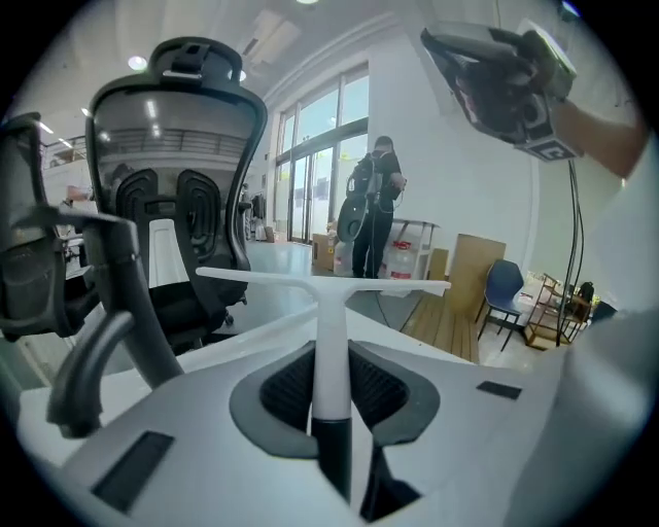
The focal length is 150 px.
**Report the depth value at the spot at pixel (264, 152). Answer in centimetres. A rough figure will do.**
Approximately 403 centimetres.

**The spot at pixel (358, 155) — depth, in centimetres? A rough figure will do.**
Its depth is about 263 centimetres.

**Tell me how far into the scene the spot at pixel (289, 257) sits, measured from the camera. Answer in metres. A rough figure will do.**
That's 2.86 metres.

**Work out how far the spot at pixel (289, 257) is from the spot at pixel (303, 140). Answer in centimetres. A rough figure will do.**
roughly 318 centimetres

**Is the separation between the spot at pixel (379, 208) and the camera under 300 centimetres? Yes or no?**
yes

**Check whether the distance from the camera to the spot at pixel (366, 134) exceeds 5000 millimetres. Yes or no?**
no

